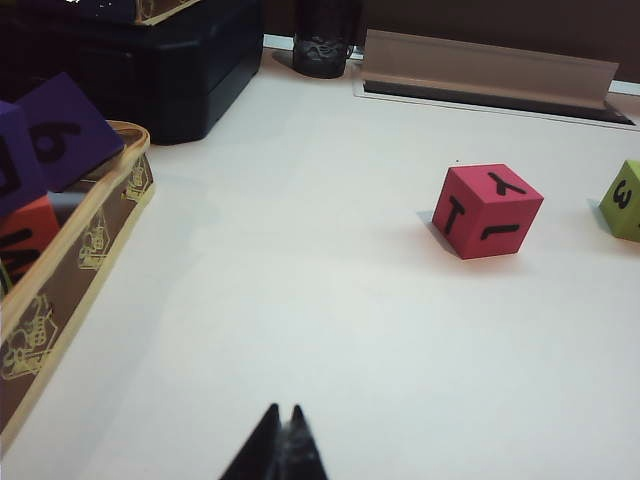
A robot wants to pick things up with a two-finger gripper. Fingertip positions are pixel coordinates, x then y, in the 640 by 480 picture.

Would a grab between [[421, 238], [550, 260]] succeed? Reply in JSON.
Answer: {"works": false, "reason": "slips"}

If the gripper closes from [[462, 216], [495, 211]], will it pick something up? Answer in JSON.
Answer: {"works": false, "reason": "too_narrow"}

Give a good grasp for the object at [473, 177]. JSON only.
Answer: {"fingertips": [[424, 202], [540, 226]]}

